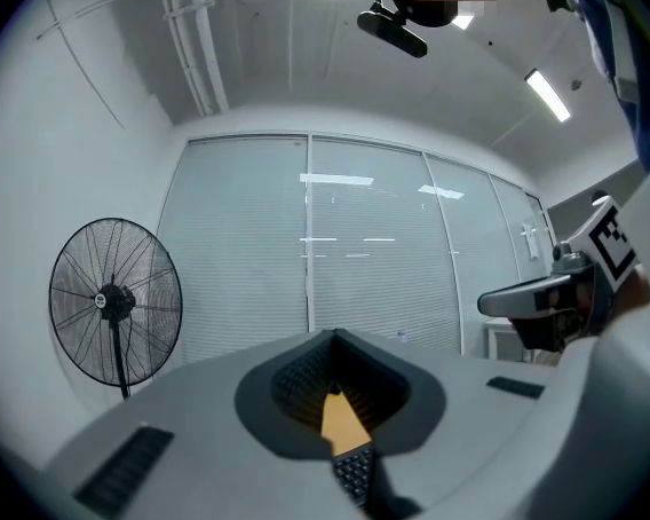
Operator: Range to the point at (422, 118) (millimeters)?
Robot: 1465 millimeters
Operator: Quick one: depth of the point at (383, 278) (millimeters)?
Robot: 1033 millimeters
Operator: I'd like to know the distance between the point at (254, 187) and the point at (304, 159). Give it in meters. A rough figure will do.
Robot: 0.42 meters
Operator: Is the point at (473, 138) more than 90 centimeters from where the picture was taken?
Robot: Yep
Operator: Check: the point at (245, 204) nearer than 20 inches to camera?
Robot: Nope
